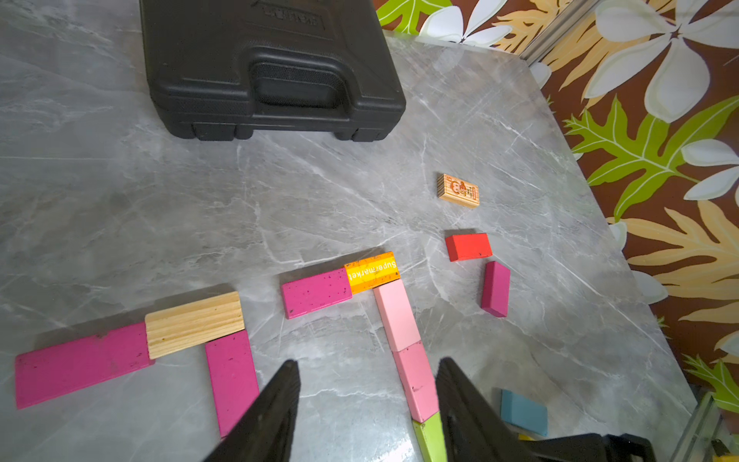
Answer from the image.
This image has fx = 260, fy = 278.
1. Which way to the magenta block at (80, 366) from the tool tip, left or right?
left
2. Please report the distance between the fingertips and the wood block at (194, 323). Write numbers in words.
one hundred fifty-nine millimetres
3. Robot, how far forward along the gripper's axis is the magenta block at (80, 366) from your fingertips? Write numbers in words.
forty-four millimetres
